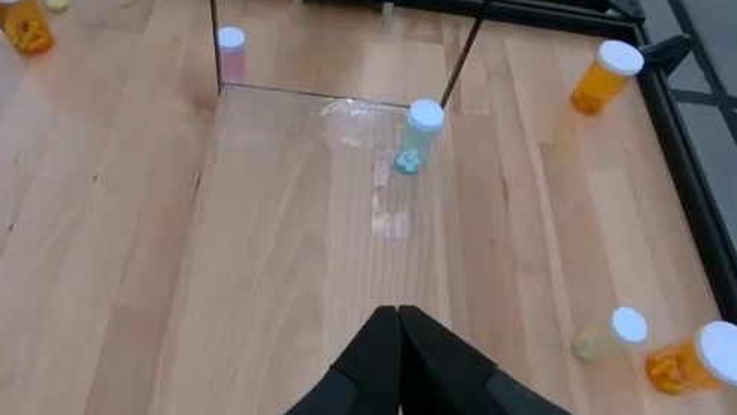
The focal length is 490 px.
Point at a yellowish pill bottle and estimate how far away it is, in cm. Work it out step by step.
Location: (616, 66)
Edge pixels: (590, 64), (618, 91)
Size in pixels = √((618 - 590)² + (91 - 64)²) = 39 px
Actual size ≈ 4.1 cm
Depth = focal length × actual size / size in pixels = 490 × 4.1 / 39 = 51.5 cm
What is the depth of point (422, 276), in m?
0.37
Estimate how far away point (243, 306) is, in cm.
33.8
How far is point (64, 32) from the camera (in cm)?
49.8
